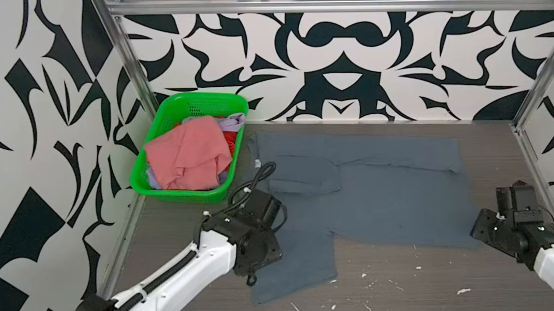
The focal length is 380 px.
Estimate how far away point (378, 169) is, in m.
1.10
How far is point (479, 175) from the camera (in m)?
1.11
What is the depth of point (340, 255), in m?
0.95
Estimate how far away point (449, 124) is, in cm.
126.0
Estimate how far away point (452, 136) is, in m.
1.25
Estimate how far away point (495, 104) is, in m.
1.23
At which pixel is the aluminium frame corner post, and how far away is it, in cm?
(529, 107), 120.2 cm
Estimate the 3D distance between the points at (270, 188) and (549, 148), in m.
0.84
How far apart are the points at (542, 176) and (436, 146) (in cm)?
33.8
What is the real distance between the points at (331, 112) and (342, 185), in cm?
29.0
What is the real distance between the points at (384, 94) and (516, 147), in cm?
45.4
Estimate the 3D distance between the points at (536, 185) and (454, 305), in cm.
48.1
